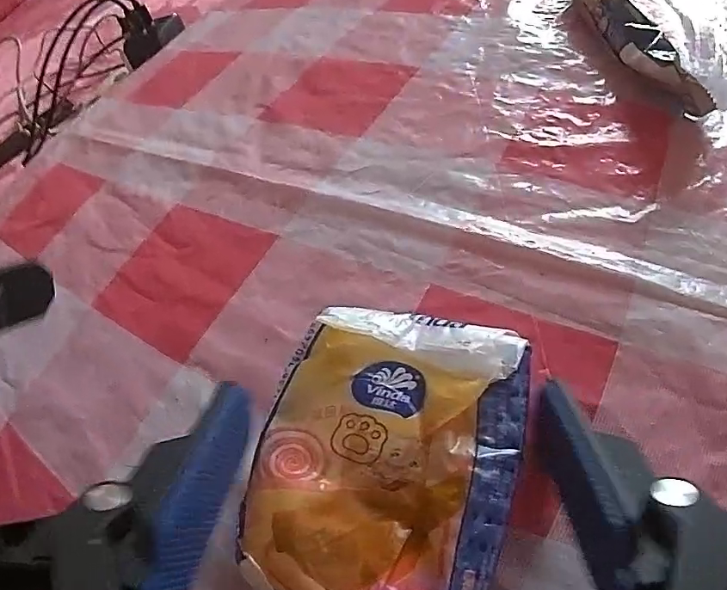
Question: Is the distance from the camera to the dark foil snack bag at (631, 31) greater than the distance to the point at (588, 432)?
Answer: yes

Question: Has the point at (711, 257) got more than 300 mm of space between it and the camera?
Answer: no

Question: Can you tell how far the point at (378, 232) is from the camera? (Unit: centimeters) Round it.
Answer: approx. 17 cm

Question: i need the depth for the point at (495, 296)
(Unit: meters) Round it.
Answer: approx. 0.14 m

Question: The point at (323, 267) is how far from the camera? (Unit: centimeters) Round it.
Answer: approx. 16 cm

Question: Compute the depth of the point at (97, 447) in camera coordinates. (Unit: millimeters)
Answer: approx. 143 mm

